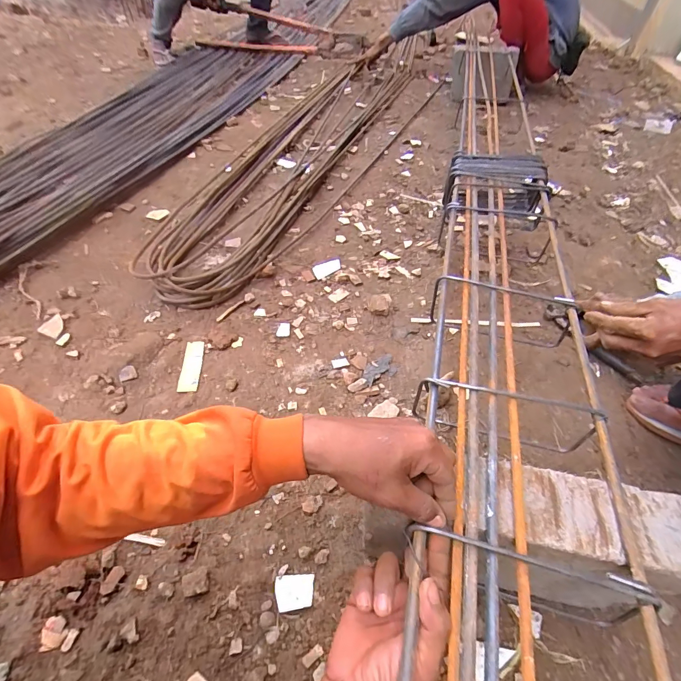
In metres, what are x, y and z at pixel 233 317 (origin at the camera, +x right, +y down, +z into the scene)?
(-0.221, -0.047, 0.774)

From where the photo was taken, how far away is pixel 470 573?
0.293 meters

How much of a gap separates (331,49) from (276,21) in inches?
16.83

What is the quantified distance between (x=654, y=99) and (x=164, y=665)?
262.9cm

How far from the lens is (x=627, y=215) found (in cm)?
104.7

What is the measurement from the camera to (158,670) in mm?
411

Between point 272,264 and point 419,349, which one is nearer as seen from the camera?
point 419,349

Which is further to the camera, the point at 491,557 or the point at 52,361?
the point at 52,361

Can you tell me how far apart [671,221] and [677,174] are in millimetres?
308

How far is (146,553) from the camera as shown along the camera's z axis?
48.7cm

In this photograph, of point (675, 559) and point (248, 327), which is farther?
point (248, 327)

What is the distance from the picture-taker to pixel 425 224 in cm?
103.3

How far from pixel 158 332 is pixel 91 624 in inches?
18.14

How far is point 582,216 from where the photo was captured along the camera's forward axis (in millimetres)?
1061

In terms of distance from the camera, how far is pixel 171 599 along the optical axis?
0.456 metres

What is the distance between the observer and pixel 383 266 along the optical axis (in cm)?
90.3

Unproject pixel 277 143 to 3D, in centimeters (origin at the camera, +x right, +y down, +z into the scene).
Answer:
(-21.3, -67.3, 128.3)

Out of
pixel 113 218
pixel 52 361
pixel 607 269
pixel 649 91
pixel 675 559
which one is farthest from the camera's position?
pixel 649 91

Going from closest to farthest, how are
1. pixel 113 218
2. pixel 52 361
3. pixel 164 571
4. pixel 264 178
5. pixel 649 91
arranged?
pixel 164 571
pixel 52 361
pixel 113 218
pixel 264 178
pixel 649 91

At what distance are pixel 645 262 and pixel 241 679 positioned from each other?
1130 millimetres

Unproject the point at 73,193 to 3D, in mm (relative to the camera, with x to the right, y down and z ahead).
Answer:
(-701, -385, 1003)

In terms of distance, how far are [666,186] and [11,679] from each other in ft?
5.851

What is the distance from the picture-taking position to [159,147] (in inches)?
48.04
